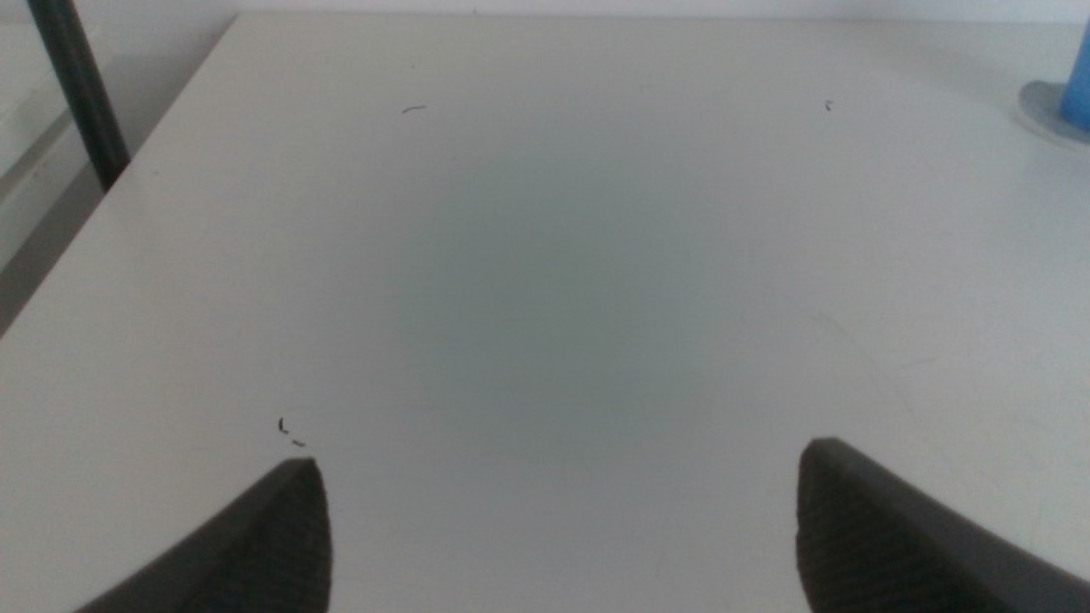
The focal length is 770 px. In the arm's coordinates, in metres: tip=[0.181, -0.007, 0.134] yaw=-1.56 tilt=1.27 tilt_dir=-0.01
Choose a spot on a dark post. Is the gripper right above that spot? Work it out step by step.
Dark post: at (77, 85)
Where the gripper would land: below the image
Error right in the image ≈ -0.230 m
Error up in the image ≈ 0.300 m
Image right, in the arm's axes = (cos(yaw), sin(yaw)) = (cos(-1.56), sin(-1.56)) = (0.011, -1.000)
Image up, in the arm's axes = (-sin(yaw), cos(yaw)) = (1.000, 0.011)
Move = error right * image right + error up * image up = -0.230 * (0.011, -1.000) + 0.300 * (1.000, 0.011) = (0.297, 0.233) m
New position = tip + move = (0.181, -0.007) + (0.297, 0.233) = (0.478, 0.226) m
Distance to move = sqrt(0.297^2 + 0.233^2) = 0.377 m
Lined up (within 0.02 m)? 0.377 >= 0.02, so no
